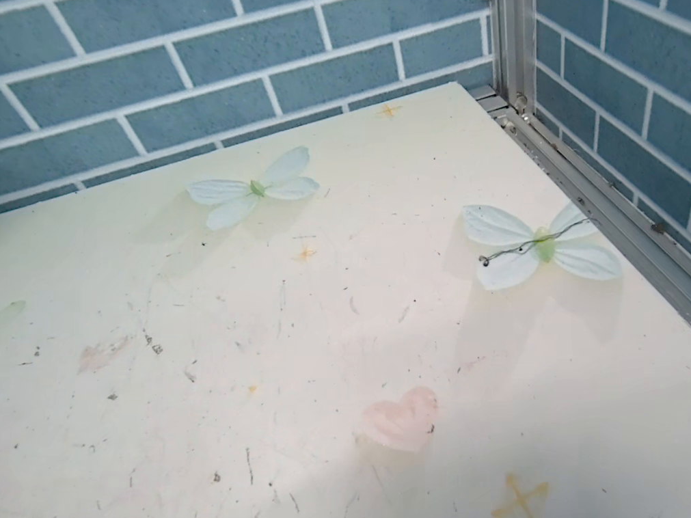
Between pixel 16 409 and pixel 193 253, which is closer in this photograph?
pixel 16 409

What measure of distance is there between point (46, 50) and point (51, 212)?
121mm

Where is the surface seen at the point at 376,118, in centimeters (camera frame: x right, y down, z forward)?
(3.6, -12.6, 46.9)

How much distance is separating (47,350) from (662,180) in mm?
427

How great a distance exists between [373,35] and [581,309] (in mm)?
333

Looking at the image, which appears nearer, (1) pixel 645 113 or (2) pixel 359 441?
(2) pixel 359 441

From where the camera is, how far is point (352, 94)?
491 millimetres

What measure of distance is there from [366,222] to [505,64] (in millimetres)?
253

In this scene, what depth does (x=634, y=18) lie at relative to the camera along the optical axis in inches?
11.57

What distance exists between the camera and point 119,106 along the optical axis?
1.543 feet

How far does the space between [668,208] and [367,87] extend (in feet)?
1.005

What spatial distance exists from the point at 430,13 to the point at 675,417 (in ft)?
1.330

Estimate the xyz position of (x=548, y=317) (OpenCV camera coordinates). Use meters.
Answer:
(0.113, 0.030, 0.237)

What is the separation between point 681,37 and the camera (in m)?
0.255

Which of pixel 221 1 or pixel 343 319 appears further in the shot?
pixel 221 1

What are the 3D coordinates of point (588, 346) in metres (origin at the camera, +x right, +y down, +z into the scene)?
(0.125, 0.042, 0.215)

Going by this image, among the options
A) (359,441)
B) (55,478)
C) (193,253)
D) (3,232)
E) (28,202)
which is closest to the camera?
(359,441)

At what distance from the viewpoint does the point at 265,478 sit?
22.1 centimetres

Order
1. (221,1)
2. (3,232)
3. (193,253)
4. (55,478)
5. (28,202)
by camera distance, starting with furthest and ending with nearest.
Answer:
1. (28,202)
2. (3,232)
3. (221,1)
4. (193,253)
5. (55,478)

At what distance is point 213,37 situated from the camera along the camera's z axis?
0.449m

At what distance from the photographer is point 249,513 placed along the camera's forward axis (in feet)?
0.692

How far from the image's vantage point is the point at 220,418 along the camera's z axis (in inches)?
10.04

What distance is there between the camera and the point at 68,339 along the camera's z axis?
0.340 metres
